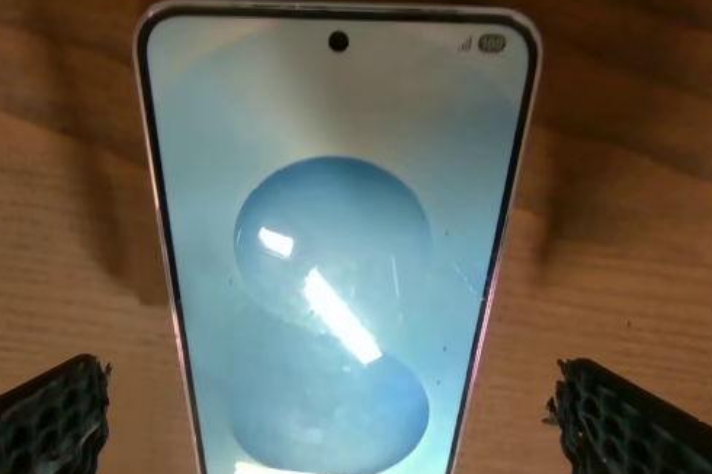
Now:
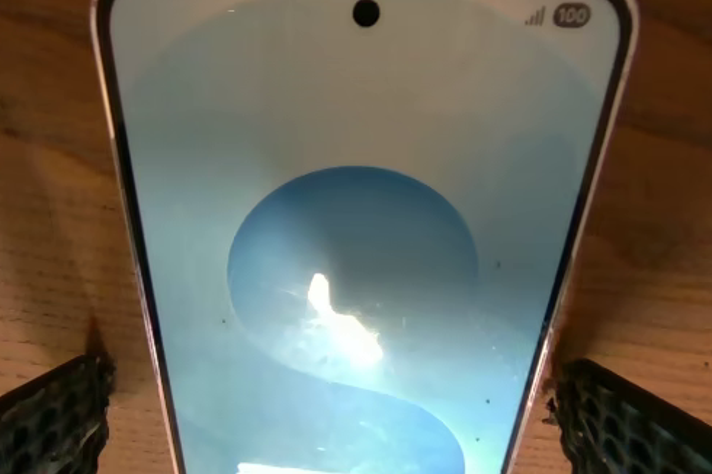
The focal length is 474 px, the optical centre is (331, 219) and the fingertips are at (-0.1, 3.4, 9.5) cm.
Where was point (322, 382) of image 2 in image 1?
[310, 333]
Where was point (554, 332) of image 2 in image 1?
[495, 295]
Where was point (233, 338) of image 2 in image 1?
[238, 295]
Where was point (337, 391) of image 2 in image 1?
[323, 341]
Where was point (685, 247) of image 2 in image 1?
[602, 224]
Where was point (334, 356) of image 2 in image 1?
[320, 311]
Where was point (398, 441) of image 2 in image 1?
[373, 385]
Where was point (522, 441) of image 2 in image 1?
[475, 388]
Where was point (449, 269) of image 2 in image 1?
[408, 240]
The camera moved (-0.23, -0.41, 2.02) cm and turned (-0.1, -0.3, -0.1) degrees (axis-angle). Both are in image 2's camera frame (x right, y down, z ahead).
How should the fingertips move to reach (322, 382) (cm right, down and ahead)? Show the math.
Match in image 1: (310, 333)
Lens distortion: small
Without the rotation = (310, 333) rotated by (0.1, 0.3, 0.1) degrees = (312, 332)
Shift in y = 332 - 382 = -50 px
Pixels from centre = 332 - 219 = 113 px
Depth = (focal length · move down - pixels from centre · move ahead) / shift = (474 · (-0.41) - 113 · 2.02) / (-50) = (-194.34 - 228.26) / (-50) = -422.6 / (-50) = 8.5 cm
Right of the camera = (x - centre x) · depth / focal length = (322 - 331) · 8.5 / 474 = -0.2 cm
Down from the camera = (y - centre y) · depth / focal length = (382 - 219) · 8.5 / 474 = 2.9 cm
From the fingertips = (right, down, depth) - fingertips = (-0.2, 2.9, 8.5) - (-0.1, 3.4, 9.5) = (-0.1, -0.5, -1.0) cm
Is that point where the fingertips would close? yes
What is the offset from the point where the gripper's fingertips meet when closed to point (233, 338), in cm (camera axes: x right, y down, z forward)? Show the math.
Match in image 1: (238, 295)
Lens distortion: small
Without the rotation = (238, 295) rotated by (0.1, 0.3, 0.1) degrees = (240, 294)
Shift in y = 294 - 338 = -44 px
Pixels from centre = 294 - 219 = 75 px
Depth = (focal length · move down - pixels from centre · move ahead) / shift = (474 · (-0.41) - 75 · 2.02) / (-44) = (-194.34 - 151.5) / (-44) = -345.84 / (-44) = 7.9 cm
Right of the camera = (x - centre x) · depth / focal length = (233 - 331) · 7.9 / 474 = -1.6 cm
Down from the camera = (y - centre y) · depth / focal length = (338 - 219) · 7.9 / 474 = 2.0 cm
From the fingertips = (right, down, depth) - fingertips = (-1.6, 2.0, 7.9) - (-0.1, 3.4, 9.5) = (-1.5, -1.4, -1.6) cm
Is that point where the fingertips would close? no
